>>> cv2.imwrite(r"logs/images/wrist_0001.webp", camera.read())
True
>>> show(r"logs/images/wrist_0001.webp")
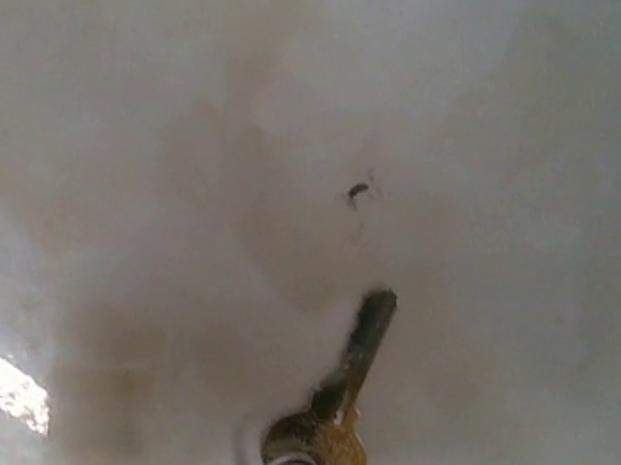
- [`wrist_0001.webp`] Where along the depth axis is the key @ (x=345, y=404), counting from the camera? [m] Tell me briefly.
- It's about 0.105 m away.
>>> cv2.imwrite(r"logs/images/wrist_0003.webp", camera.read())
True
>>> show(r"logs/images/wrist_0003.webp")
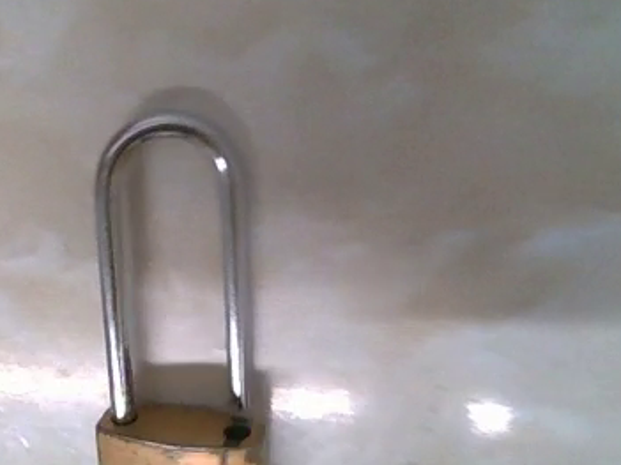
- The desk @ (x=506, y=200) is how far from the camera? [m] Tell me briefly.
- Maybe 0.115 m.
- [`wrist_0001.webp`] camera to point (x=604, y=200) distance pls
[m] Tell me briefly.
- Depth: 0.106 m.
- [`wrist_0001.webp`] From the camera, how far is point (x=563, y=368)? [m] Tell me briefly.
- Maybe 0.109 m.
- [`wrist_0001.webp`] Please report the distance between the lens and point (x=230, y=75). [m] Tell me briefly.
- Its depth is about 0.096 m.
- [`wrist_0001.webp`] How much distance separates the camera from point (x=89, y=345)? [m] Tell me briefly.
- That's 0.099 m.
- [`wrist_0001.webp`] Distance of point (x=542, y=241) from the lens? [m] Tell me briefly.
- 0.105 m.
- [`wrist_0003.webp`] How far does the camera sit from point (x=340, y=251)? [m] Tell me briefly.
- 0.119 m from the camera.
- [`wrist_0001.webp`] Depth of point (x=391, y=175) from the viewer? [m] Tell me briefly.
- About 0.101 m from the camera.
